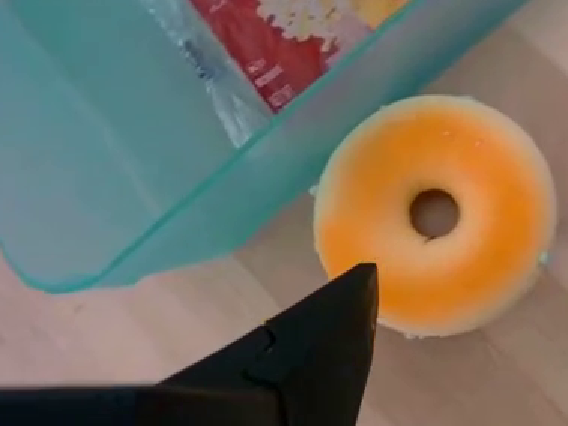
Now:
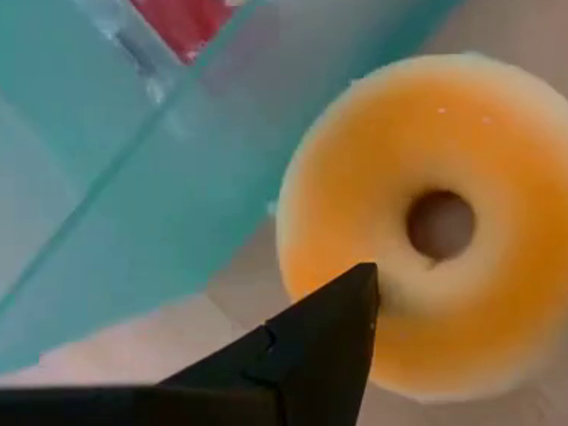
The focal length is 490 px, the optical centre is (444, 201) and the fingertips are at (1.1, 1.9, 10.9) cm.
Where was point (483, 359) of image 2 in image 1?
[457, 307]
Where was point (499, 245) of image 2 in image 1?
[476, 231]
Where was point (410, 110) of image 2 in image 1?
[424, 131]
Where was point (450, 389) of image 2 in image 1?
[431, 327]
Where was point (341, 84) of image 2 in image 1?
[374, 107]
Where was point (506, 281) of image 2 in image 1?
[478, 255]
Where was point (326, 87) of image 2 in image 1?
[364, 109]
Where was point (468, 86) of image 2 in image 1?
[468, 119]
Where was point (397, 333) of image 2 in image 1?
[397, 287]
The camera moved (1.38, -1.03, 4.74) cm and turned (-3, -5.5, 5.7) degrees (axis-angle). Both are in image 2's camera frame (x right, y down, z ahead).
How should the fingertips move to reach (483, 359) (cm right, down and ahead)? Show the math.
Match in image 1: (457, 307)
Lens distortion: small
Without the rotation = (457, 307) rotated by (3, 5.5, -5.7) degrees = (513, 277)
Disparity in y = 277 - 359 = -82 px
Pixels from centre = 277 - 201 = 76 px
Depth = (focal length × move down - pixels from centre × move ahead) / disparity = (490 × (-1.03) - 76 × 4.74) / (-82) = (-504.7 - 360.24) / (-82) = -864.94 / (-82) = 10.5 cm
Right of the camera = (x - centre x) × depth / focal length = (483 - 444) × 10.5 / 490 = 0.8 cm
Down from the camera = (y - centre y) × depth / focal length = (359 - 201) × 10.5 / 490 = 3.4 cm
Offset = (right, down, depth) - fingertips = (0.8, 3.4, 10.5) - (1.1, 1.9, 10.9) = (-0.3, 1.5, -0.4) cm
Between the fingers? maybe
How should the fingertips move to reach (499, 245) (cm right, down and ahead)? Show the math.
Match in image 1: (476, 231)
Lens distortion: small
Without the rotation = (476, 231) rotated by (3, 5.5, -5.7) degrees = (525, 200)
Disparity in y = 200 - 245 = -45 px
Pixels from centre = 200 - 201 = -1 px
Depth = (focal length × move down - pixels from centre × move ahead) / disparity = (490 × (-1.03) - (-1) × 4.74) / (-45) = (-504.7 - (-4.74)) / (-45) = -499.96 / (-45) = 11.1 cm
Right of the camera = (x - centre x) × depth / focal length = (499 - 444) × 11.1 / 490 = 1.2 cm
Down from the camera = (y - centre y) × depth / focal length = (245 - 201) × 11.1 / 490 = 1.0 cm
Offset = (right, down, depth) - fingertips = (1.2, 1.0, 11.1) - (1.1, 1.9, 10.9) = (0.1, -0.9, 0.2) cm
Between the fingers? yes
